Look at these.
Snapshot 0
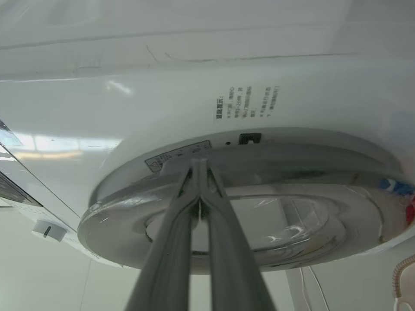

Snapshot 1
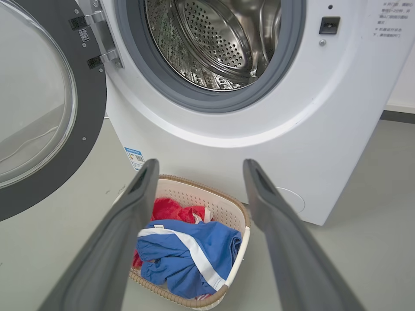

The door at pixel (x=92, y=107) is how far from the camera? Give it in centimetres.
The door at pixel (x=92, y=107) appears at a camera distance of 44.6 centimetres.
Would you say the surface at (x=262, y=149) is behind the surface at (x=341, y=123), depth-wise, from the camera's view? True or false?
True.
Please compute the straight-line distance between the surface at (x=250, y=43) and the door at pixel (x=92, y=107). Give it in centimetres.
The distance from the surface at (x=250, y=43) to the door at pixel (x=92, y=107) is 52.7 centimetres.
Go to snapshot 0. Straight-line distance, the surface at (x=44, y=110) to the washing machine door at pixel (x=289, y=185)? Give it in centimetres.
The estimated distance from the washing machine door at pixel (x=289, y=185) to the surface at (x=44, y=110) is 19.7 centimetres.
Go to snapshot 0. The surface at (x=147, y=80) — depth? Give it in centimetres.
The depth of the surface at (x=147, y=80) is 14.6 centimetres.
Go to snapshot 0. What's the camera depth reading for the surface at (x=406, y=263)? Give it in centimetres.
The depth of the surface at (x=406, y=263) is 41.2 centimetres.
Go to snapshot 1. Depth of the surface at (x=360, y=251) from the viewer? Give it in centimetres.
The surface at (x=360, y=251) has a depth from the camera of 52.8 centimetres.
